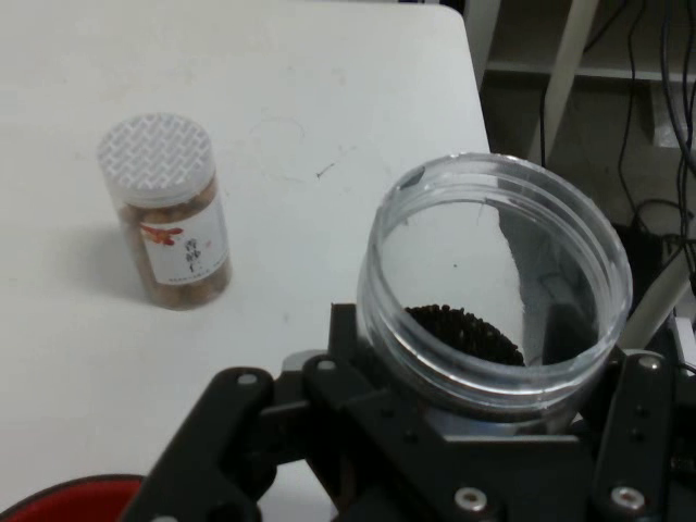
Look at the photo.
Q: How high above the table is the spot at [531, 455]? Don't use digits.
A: Twenty-seven centimetres.
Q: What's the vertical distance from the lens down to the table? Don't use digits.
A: Thirty-eight centimetres.
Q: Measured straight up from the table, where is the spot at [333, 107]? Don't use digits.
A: Zero centimetres.
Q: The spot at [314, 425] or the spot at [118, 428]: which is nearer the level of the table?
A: The spot at [118, 428].
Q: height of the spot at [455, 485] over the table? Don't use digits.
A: Twenty-nine centimetres.
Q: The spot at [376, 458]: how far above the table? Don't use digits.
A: Twenty-eight centimetres.
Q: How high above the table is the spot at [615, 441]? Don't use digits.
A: Twenty-eight centimetres.
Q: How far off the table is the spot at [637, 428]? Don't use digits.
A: Twenty-seven centimetres.
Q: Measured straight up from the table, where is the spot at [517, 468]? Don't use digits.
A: Twenty-seven centimetres.
